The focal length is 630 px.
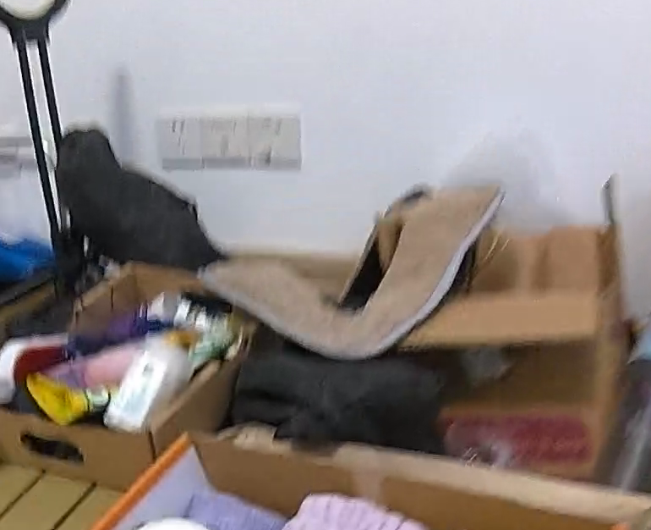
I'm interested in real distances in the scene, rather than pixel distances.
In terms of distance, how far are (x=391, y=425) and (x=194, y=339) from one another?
24.5 cm

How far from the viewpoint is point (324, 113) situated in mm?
943

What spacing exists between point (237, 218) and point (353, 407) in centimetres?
60.6

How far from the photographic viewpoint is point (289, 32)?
91.6 centimetres

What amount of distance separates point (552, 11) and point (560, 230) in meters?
0.31

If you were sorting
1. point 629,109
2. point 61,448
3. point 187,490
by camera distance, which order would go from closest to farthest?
point 187,490
point 61,448
point 629,109

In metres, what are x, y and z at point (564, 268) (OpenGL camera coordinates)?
(0.303, 0.006, -0.765)

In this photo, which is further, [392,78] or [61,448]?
[392,78]

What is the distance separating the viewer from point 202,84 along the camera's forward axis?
0.98 meters

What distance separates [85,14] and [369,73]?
507 millimetres

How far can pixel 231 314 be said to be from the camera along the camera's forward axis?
0.68 m

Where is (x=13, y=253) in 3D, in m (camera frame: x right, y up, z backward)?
(-0.567, 0.041, -1.064)

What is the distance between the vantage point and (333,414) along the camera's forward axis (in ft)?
1.63

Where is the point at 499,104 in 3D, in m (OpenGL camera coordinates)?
(0.247, 0.235, -0.859)

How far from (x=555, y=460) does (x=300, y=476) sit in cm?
26.0

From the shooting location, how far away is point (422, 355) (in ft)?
1.70

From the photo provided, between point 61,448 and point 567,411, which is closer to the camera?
point 61,448

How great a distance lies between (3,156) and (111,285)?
61.9 cm

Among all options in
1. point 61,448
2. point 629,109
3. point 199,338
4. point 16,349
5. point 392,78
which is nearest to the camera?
point 61,448

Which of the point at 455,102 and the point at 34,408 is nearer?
the point at 34,408

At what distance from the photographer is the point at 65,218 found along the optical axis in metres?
0.87

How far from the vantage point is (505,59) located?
836 mm

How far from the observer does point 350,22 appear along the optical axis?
2.901 ft
